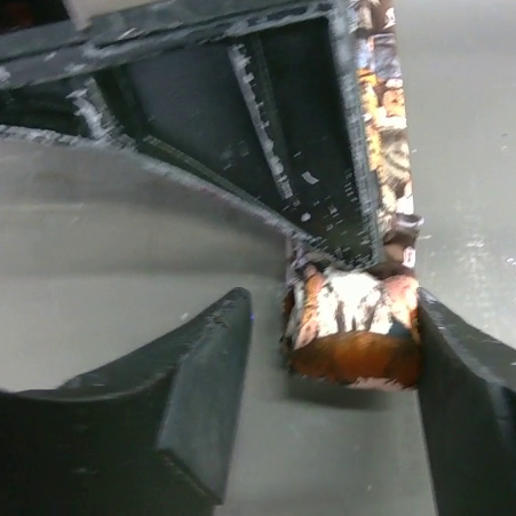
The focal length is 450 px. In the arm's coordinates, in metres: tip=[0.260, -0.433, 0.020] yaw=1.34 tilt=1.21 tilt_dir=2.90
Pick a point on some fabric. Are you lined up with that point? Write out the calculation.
Fabric: at (350, 333)
Spot straight below the gripper: (327, 299)
Error right in the image ≈ 0.006 m
Error up in the image ≈ -0.014 m
Image right, in the arm's axes = (cos(yaw), sin(yaw)) = (cos(1.34), sin(1.34)) = (0.229, 0.973)
Image up, in the arm's axes = (-sin(yaw), cos(yaw)) = (-0.973, 0.229)
Move = error right × image right + error up × image up = 0.006 × (0.229, 0.973) + (-0.014) × (-0.973, 0.229) = (0.015, 0.003) m
Target = tip + move = (0.260, -0.433) + (0.015, 0.003) = (0.275, -0.430) m
Length of the move = √(0.015² + 0.003²) = 0.015 m
Lined up (within 0.02 m)? 0.015 < 0.02, so yes
